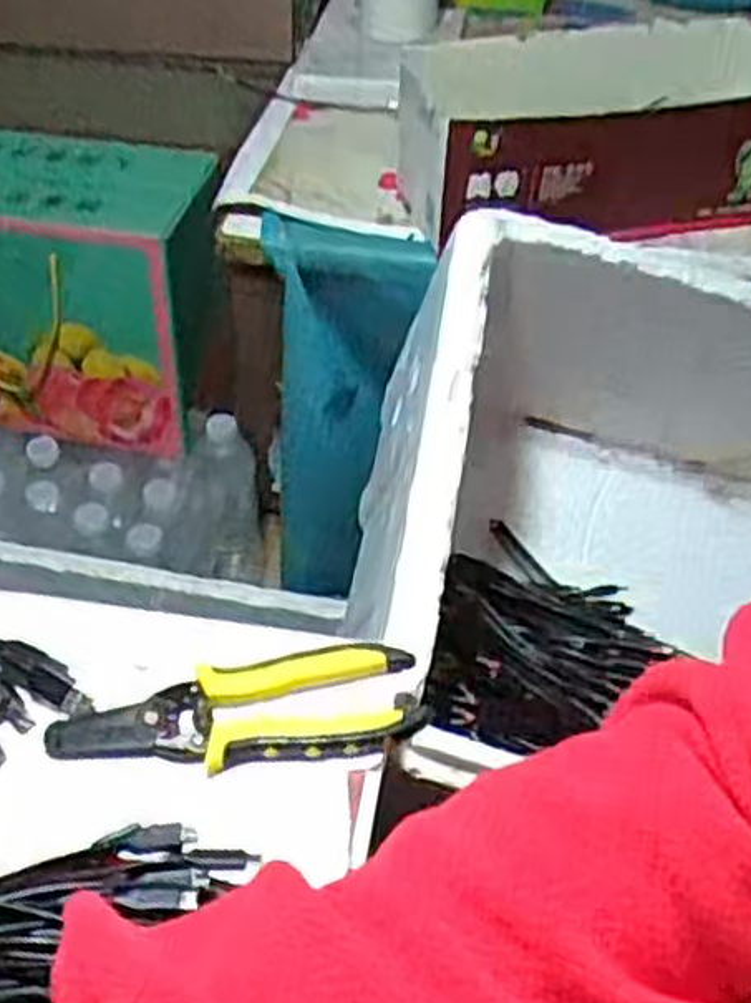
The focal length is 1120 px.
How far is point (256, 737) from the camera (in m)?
0.509
